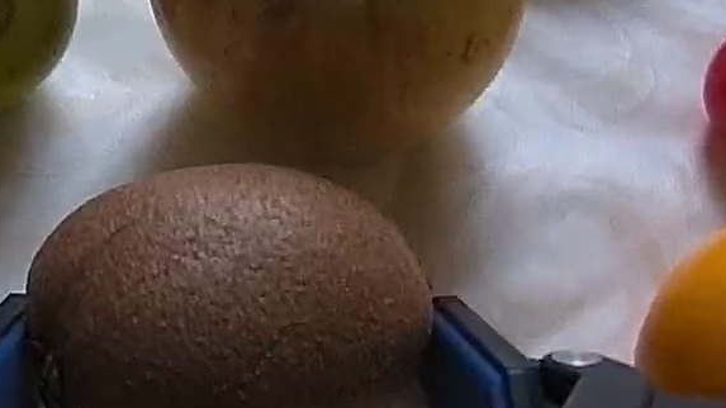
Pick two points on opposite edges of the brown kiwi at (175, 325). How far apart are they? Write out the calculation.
Physical size ≈ 5.2 cm
Edges: (28, 325), (428, 325)
Apparent size = 428 - 28 = 400 px
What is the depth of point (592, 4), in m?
0.222
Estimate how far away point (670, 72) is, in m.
0.208
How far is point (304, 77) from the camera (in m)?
0.155
